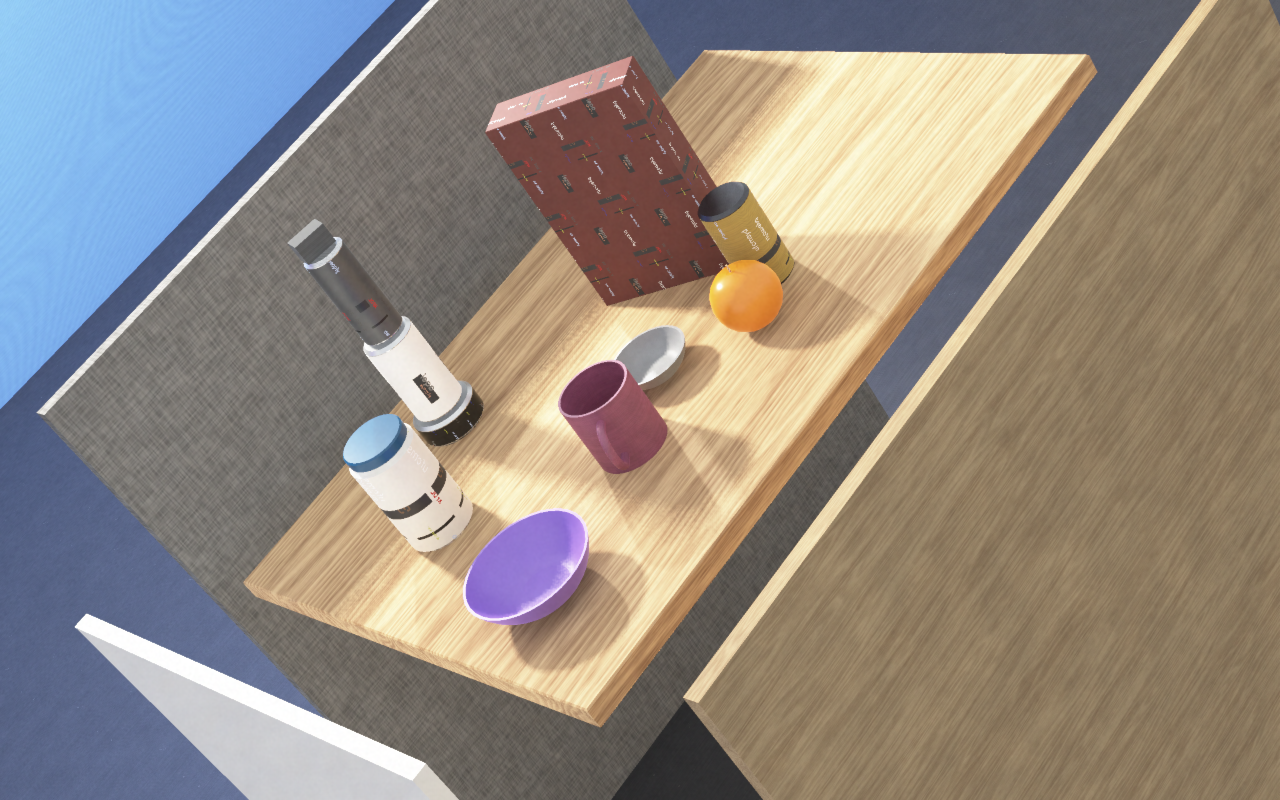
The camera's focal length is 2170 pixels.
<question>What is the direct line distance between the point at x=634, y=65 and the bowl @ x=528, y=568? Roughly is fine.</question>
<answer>Roughly 2 ft in a straight line.</answer>
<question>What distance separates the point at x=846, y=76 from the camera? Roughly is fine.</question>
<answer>Close to 9 ft.</answer>
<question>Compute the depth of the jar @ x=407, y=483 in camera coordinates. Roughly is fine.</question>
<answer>It's about 8 ft away.</answer>
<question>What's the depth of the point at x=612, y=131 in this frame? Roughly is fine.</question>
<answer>The depth is 8 ft.</answer>
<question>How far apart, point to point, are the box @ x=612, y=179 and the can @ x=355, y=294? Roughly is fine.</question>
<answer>It comes to 1 ft.</answer>
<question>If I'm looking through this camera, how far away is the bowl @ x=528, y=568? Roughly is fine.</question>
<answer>I'd estimate 8 ft.</answer>
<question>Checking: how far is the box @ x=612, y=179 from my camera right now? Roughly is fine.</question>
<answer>I'd say 8 ft.</answer>
